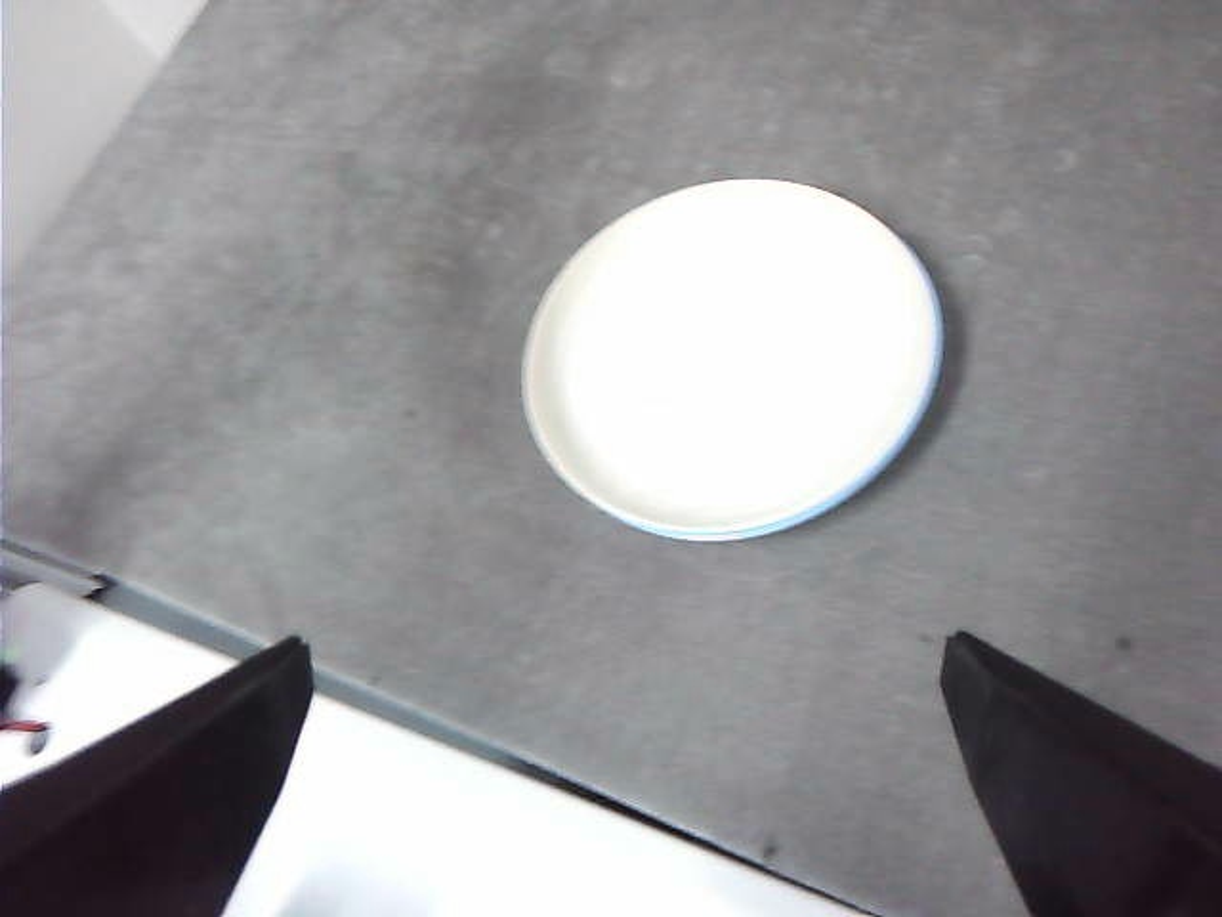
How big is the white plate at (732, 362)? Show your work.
Real size: about 21.8 cm
Opposite edges: (524, 360), (938, 360)
Size in the image = 938 - 524 = 414 px
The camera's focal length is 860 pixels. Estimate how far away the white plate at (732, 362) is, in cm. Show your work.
Distance from the camera = focal length * real size / size in the image = 860 * 21.8 / 414 = 45.3 cm
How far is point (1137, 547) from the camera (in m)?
0.355
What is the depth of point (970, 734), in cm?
11.3
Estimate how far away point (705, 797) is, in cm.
37.1
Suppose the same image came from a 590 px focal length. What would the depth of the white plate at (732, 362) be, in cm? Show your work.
Distance from the camera = focal length * real size / size in the image = 590 * 21.8 / 414 = 31.1 cm
